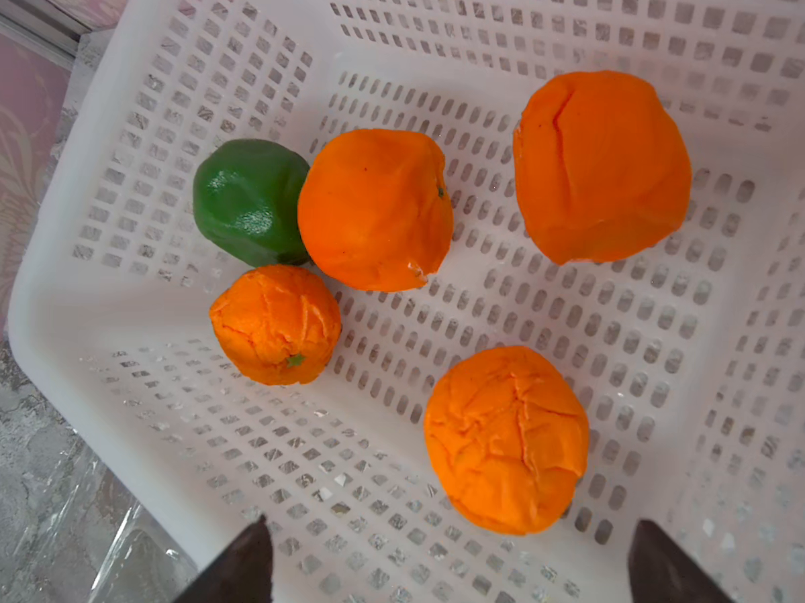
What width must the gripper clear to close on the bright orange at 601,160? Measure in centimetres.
6.5 centimetres
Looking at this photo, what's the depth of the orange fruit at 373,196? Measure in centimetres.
20.2 centimetres
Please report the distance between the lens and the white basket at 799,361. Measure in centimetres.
15.1 centimetres
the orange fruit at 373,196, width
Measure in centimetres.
7.4 centimetres
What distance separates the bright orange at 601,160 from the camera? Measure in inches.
6.8 inches
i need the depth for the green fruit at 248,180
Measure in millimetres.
231 millimetres
